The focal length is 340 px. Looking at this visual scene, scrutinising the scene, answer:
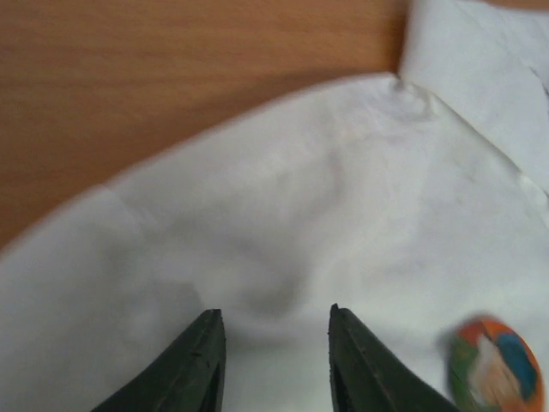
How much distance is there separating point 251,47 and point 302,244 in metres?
0.071

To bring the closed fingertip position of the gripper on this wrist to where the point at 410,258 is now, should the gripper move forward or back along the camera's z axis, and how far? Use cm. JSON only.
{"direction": "forward", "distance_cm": 2.6}

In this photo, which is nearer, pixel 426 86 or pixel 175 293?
pixel 175 293

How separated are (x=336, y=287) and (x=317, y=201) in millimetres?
28

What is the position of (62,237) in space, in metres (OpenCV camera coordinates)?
(-0.055, 0.008, 0.087)

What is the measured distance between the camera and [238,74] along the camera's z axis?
11.5 centimetres

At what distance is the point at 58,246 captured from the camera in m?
0.086

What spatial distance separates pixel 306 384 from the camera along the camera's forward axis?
9.9 cm

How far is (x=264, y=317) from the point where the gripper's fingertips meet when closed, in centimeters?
0.5

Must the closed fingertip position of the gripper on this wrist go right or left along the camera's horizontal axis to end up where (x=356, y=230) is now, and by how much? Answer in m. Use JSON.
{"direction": "right", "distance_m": 0.027}

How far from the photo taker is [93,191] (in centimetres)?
9.1

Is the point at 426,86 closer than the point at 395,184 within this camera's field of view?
No

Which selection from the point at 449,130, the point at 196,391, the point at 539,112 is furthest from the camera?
the point at 539,112

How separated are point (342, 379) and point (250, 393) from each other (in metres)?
0.028

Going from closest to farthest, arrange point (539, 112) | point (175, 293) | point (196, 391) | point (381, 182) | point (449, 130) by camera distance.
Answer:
point (196, 391)
point (175, 293)
point (381, 182)
point (449, 130)
point (539, 112)

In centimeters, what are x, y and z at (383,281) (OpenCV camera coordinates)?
(3.8, 2.5, 11.4)

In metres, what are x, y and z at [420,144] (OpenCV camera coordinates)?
(0.061, -0.026, 0.137)

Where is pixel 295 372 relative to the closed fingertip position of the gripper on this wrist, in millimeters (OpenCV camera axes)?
(6, 14, 3)

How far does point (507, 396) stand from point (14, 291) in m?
0.172

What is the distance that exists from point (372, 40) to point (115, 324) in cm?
14.2

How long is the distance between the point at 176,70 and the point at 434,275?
114 mm

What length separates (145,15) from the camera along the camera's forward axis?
0.105 meters

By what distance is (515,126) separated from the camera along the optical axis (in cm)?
16.3

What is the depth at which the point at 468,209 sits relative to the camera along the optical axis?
0.138 m

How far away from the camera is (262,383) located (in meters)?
0.095

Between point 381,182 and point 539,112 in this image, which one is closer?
point 381,182

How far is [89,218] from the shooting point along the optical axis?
9.0 cm
